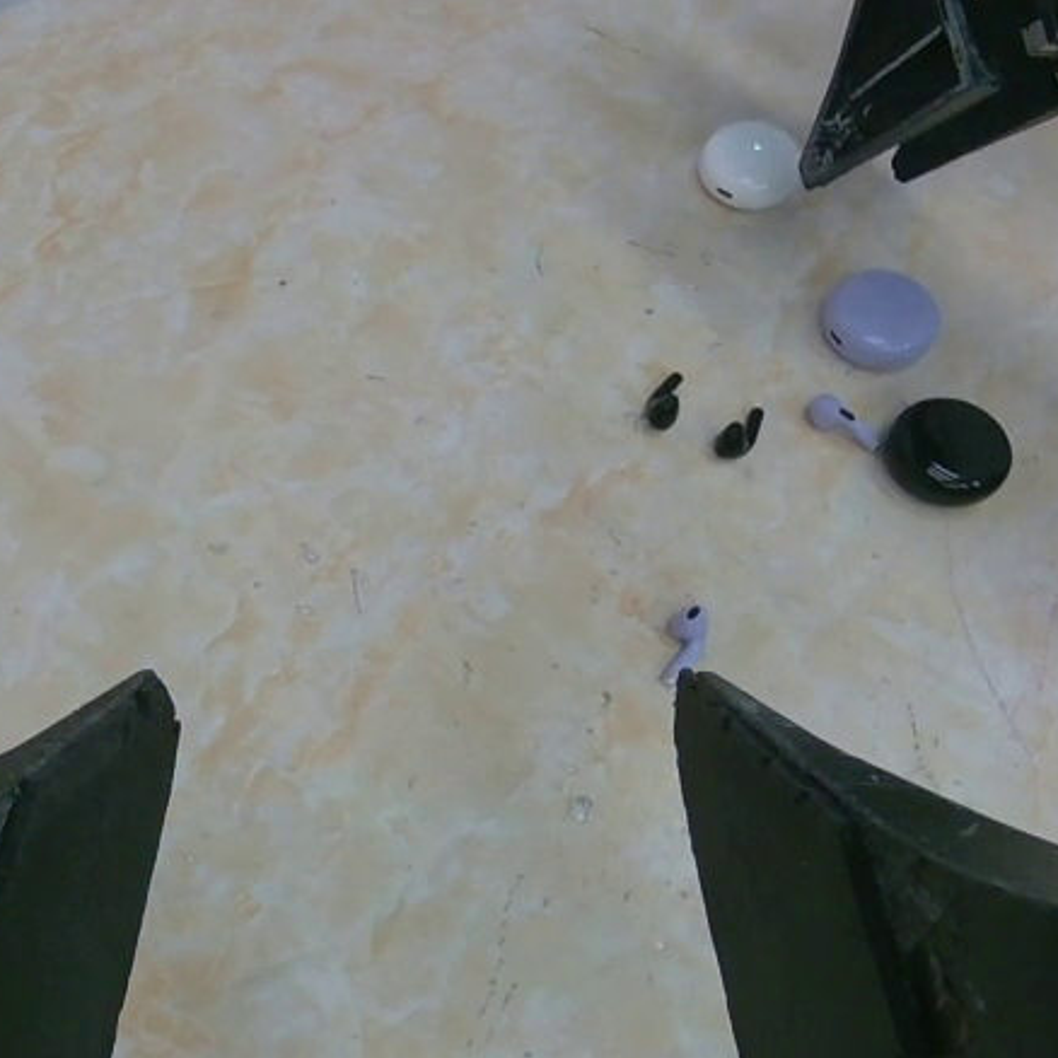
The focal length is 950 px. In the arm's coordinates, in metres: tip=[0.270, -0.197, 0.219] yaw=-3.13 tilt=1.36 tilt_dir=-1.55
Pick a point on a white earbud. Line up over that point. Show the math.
White earbud: pixel (829, 416)
Going straight down, the gripper lands at: (449, 906)
Gap right in the picture ≈ 0.164 m
Gap up in the picture ≈ 0.199 m
Picture right, in the arm's axes = (cos(yaw), sin(yaw)) = (cos(-3.13), sin(-3.13)) = (-1.000, -0.012)
Picture up, in the arm's axes = (-sin(yaw), cos(yaw)) = (0.012, -1.000)
Move = gap right × picture right + gap up × picture up = 0.164 × (-1.000, -0.012) + 0.199 × (0.012, -1.000) = (-0.162, -0.201) m
New position = tip + move = (0.270, -0.197) + (-0.162, -0.201) = (0.108, -0.398) m
Length of the move = √((-0.162)² + (-0.201)²) = 0.258 m
Lined up before the move (within 0.02 m)? 0.258 ≥ 0.02, so no
